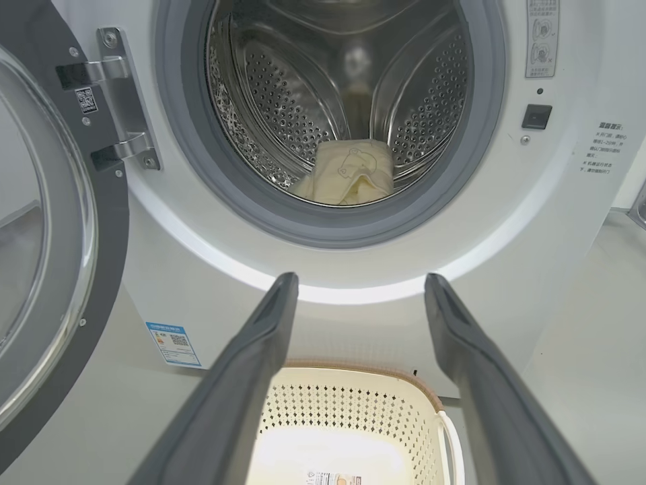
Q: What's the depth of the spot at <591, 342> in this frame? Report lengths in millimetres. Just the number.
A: 615
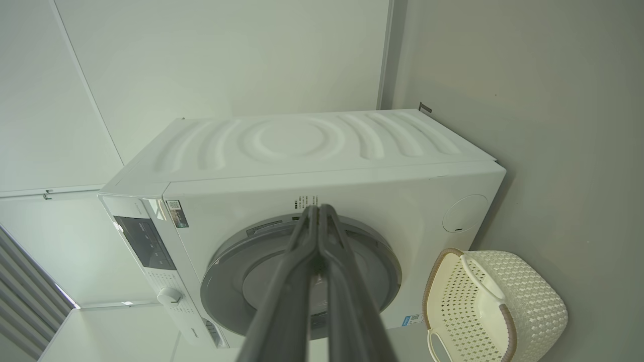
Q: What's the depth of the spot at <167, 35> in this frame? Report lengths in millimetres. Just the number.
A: 738
